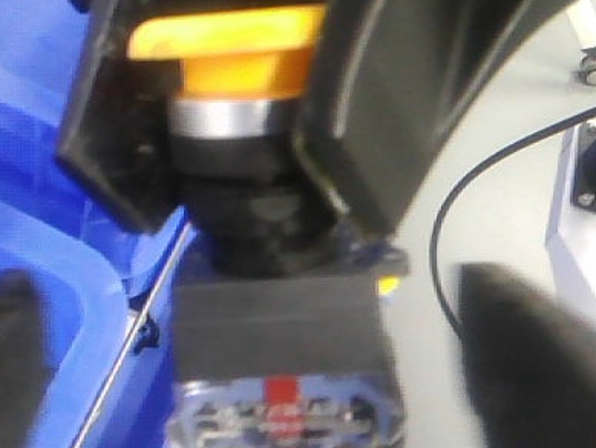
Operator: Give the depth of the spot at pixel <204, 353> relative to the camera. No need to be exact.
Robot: 11 cm
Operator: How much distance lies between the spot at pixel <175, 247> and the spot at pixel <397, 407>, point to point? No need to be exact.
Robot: 35 cm
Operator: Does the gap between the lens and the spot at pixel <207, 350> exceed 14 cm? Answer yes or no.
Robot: No
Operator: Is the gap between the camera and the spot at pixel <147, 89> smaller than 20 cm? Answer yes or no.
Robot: Yes
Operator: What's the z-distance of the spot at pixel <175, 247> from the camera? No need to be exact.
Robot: 45 cm
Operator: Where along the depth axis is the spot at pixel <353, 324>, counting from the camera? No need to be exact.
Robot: 11 cm
